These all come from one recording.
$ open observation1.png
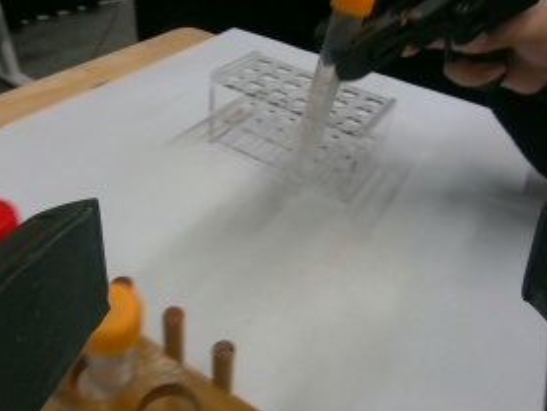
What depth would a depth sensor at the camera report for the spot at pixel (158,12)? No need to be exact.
~150 cm
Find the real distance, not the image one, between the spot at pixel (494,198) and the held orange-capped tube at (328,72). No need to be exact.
~26 cm
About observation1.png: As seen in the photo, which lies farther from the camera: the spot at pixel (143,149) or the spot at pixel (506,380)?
the spot at pixel (143,149)
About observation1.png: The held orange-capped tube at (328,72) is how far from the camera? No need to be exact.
~24 cm
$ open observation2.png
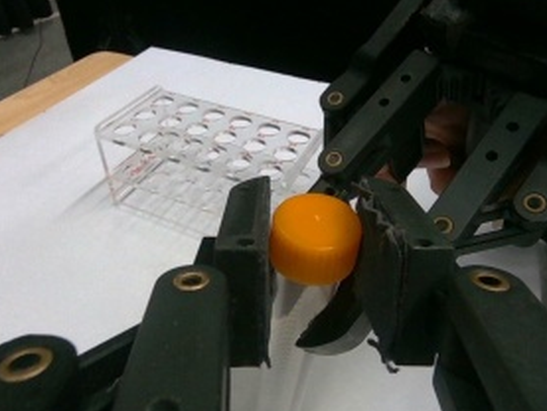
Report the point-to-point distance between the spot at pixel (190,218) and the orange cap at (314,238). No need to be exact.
~26 cm
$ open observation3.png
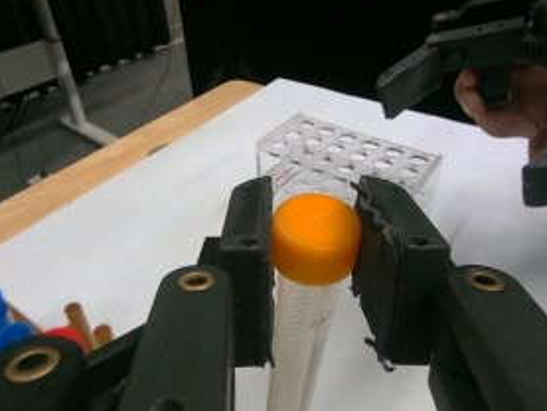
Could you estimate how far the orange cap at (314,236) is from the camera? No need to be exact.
~9 cm
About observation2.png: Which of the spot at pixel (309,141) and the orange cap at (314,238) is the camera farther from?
the spot at pixel (309,141)
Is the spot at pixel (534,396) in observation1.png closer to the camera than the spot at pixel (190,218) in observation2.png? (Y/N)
Y
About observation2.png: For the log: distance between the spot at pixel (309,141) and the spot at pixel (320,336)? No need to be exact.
~21 cm
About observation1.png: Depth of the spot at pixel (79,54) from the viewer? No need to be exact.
~198 cm
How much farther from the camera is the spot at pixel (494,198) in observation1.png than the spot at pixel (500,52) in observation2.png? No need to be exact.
29 cm
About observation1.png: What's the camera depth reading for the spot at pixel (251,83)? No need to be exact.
~40 cm
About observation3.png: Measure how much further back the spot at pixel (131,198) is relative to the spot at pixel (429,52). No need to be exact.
~23 cm
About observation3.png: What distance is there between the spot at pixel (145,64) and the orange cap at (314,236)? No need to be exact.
~265 cm
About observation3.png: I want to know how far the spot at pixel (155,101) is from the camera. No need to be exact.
~210 cm
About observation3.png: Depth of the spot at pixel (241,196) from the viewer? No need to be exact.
~10 cm
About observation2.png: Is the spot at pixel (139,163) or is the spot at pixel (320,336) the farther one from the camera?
the spot at pixel (139,163)
